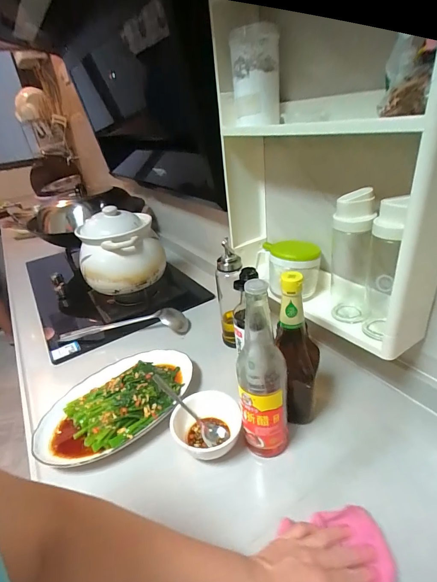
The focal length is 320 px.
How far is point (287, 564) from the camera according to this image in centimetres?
33.6

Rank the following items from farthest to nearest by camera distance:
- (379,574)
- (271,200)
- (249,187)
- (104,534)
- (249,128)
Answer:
1. (249,187)
2. (271,200)
3. (249,128)
4. (379,574)
5. (104,534)

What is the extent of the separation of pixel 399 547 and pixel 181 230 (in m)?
1.162

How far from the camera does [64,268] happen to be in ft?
4.260

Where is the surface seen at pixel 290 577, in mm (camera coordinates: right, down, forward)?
(73, 291, 323)

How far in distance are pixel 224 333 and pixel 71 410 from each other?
34.8 centimetres

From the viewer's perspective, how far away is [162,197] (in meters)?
1.121

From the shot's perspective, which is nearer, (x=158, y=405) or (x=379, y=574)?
(x=379, y=574)

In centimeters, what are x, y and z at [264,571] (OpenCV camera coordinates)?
(4.7, 28.5, 32.4)

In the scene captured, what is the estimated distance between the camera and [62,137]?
210.0cm

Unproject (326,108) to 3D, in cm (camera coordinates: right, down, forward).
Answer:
(16.2, -27.3, 47.8)

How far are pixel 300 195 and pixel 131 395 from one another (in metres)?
0.497

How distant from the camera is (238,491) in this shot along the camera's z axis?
46.1cm

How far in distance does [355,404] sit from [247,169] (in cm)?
51.5

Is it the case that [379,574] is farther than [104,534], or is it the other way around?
[379,574]

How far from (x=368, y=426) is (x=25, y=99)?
8.847 feet

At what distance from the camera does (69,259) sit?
1314mm

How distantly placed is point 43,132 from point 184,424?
2.405m

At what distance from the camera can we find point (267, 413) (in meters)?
0.441

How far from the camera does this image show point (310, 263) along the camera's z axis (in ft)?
1.887

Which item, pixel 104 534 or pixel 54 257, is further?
pixel 54 257

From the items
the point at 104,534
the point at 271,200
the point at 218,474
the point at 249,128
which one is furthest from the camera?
the point at 271,200

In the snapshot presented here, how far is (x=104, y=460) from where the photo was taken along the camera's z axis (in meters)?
0.510
